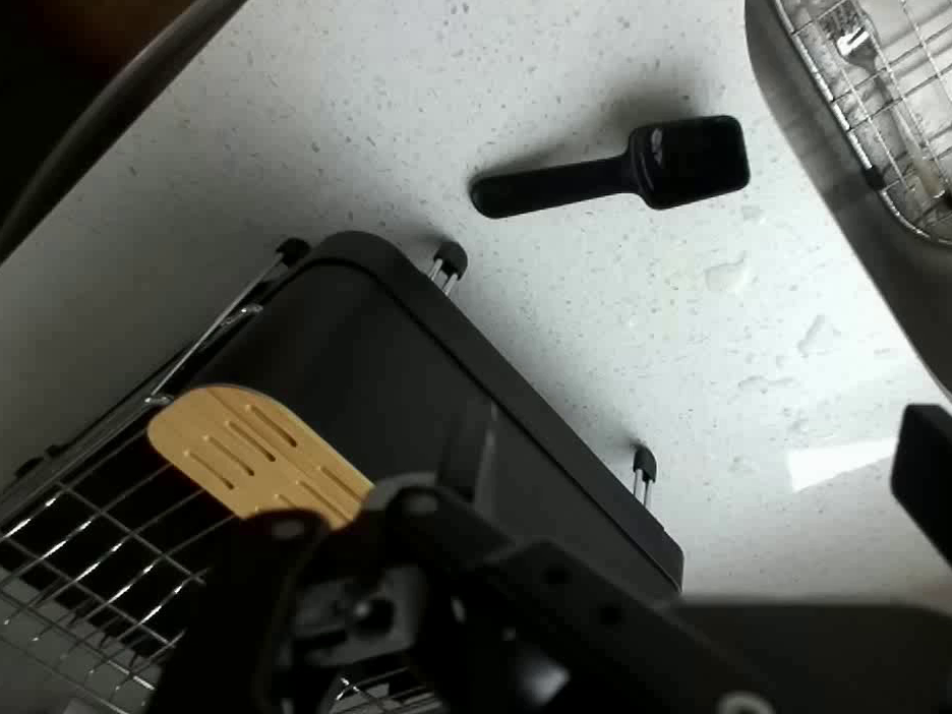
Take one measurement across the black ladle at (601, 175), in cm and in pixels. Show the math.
True size: about 14.8 cm
Endpoints: (471, 197), (744, 152)
Apparent size = sqrt((744 - 471)^2 + (197 - 152)^2) = 277 px
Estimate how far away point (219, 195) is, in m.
0.431
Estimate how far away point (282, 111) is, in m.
0.402
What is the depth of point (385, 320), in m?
0.330
